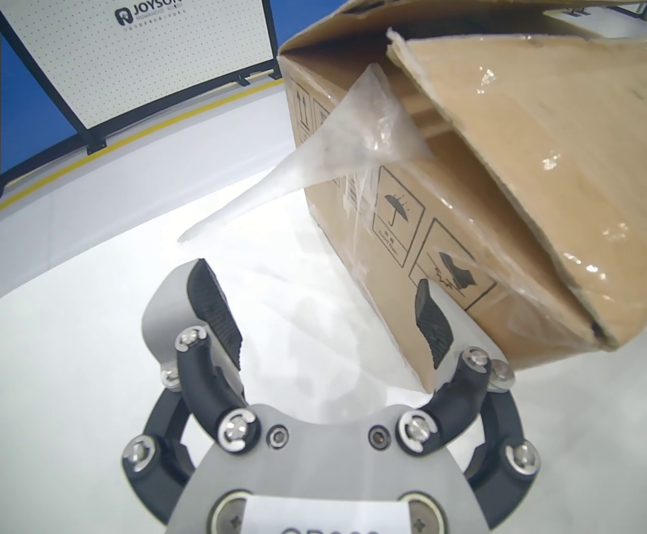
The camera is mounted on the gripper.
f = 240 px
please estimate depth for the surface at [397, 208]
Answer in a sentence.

The distance from the camera to the surface at [397, 208] comes out to 12.0 centimetres.

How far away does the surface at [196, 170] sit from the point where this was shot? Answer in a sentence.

The camera is separated from the surface at [196, 170] by 137.2 centimetres.

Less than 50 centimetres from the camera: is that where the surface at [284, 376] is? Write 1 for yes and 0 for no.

1

